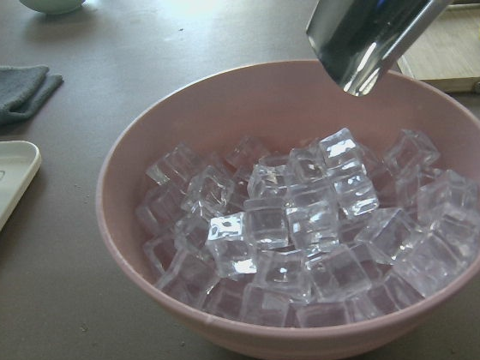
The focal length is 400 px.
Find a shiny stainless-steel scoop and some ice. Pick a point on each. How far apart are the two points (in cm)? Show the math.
Shiny stainless-steel scoop: at (359, 38), depth ≈ 20.5 cm
Ice: at (266, 218), depth ≈ 21.7 cm
Difference across the image ≈ 10.5 cm
Depth difference = 21.7 - 20.5 = 1.2 cm
Total distance = sqrt(difference across the image^2 + depth difference^2) = sqrt(10.5^2 + 1.2^2) = 10.6 cm
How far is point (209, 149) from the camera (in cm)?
27.3
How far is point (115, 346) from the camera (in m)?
0.24
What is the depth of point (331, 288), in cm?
18.3
